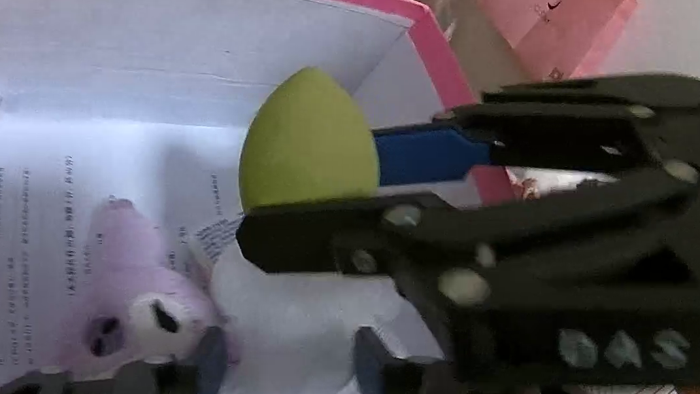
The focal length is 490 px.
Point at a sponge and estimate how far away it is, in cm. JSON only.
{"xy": [310, 141], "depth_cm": 12.1}
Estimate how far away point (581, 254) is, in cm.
6.8
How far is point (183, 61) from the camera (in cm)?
20.8
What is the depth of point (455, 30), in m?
1.105
